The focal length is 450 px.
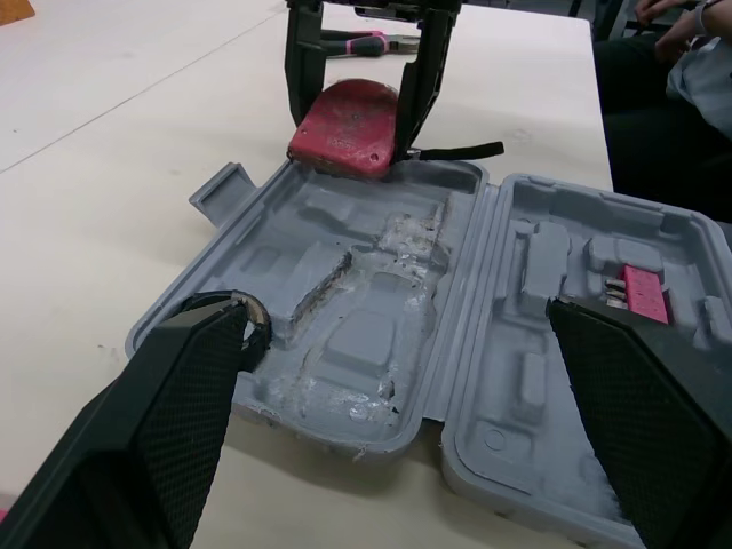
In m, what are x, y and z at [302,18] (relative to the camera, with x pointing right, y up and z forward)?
(-0.034, 0.140, 0.244)

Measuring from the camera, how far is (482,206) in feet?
0.851

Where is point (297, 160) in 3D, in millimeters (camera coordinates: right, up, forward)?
(-40, 69, 270)

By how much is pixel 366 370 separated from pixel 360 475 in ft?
0.134

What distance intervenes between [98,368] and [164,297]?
42 millimetres

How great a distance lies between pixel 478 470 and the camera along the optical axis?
146 millimetres

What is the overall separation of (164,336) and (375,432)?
0.365 feet

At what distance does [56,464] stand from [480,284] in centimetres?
18.4

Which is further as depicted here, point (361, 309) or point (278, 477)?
point (361, 309)

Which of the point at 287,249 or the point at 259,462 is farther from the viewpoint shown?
the point at 287,249

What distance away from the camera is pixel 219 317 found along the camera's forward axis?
86mm

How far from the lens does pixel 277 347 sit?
7.60 inches

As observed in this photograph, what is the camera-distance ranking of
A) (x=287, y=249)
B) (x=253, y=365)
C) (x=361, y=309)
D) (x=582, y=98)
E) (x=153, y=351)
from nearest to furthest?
(x=153, y=351), (x=253, y=365), (x=361, y=309), (x=287, y=249), (x=582, y=98)

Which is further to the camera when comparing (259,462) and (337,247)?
(337,247)

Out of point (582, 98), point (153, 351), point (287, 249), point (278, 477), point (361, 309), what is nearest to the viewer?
point (153, 351)

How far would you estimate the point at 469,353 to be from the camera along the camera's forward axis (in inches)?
7.21

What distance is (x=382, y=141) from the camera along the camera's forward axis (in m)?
0.246

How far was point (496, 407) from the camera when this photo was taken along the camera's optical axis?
0.172 metres

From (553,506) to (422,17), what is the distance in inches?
8.61

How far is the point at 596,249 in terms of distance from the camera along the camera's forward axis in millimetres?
232

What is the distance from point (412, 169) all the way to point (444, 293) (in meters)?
0.110

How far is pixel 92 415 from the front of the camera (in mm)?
61

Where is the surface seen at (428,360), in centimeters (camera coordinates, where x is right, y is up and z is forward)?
(2.5, -3.4, 18.2)
